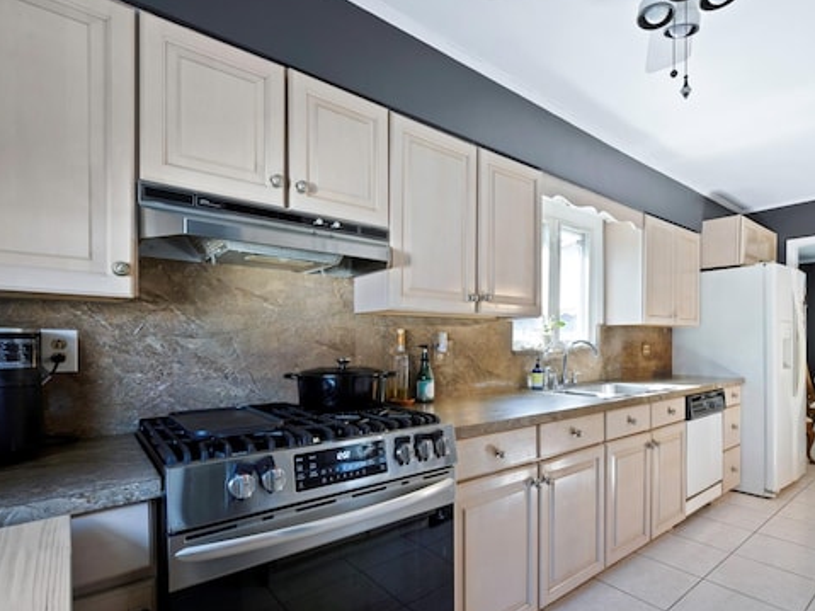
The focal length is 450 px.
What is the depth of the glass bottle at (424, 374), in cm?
211.6
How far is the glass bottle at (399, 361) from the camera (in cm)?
208.4
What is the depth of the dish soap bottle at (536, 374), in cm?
270.9
